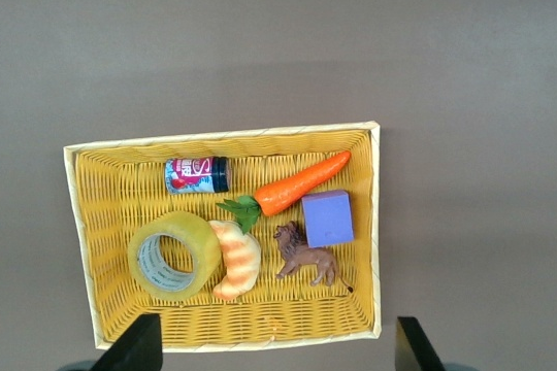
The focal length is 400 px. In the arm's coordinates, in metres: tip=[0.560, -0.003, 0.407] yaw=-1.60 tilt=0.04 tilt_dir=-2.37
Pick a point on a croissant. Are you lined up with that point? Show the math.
Croissant: at (240, 248)
Spot straight below the gripper: (289, 185)
Gap right in the image: about -0.068 m
Gap up in the image: about -0.085 m
Image right, in the arm's axes = (cos(yaw), sin(yaw)) = (cos(-1.60), sin(-1.60)) = (-0.029, -1.000)
Image up, in the arm's axes = (-sin(yaw), cos(yaw)) = (1.000, -0.029)
Move = gap right * image right + gap up * image up = -0.068 * (-0.029, -1.000) + (-0.085) * (1.000, -0.029) = (-0.083, 0.070) m
Goal = tip + move = (0.560, -0.003) + (-0.083, 0.070) = (0.477, 0.067) m
Length of the move = sqrt((-0.083)^2 + 0.070^2) = 0.109 m
Lined up (within 0.02 m)? 0.109 >= 0.02, so no
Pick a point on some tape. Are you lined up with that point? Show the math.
Tape: at (163, 281)
Spot straight below the gripper: (289, 185)
Gap right in the image: about -0.171 m
Gap up in the image: about -0.127 m
Image right, in the arm's axes = (cos(yaw), sin(yaw)) = (cos(-1.60), sin(-1.60)) = (-0.029, -1.000)
Image up, in the arm's axes = (-sin(yaw), cos(yaw)) = (1.000, -0.029)
Move = gap right * image right + gap up * image up = -0.171 * (-0.029, -1.000) + (-0.127) * (1.000, -0.029) = (-0.122, 0.175) m
Goal = tip + move = (0.560, -0.003) + (-0.122, 0.175) = (0.438, 0.172) m
Length of the move = sqrt((-0.122)^2 + 0.175^2) = 0.213 m
Lined up (within 0.02 m)? 0.213 >= 0.02, so no
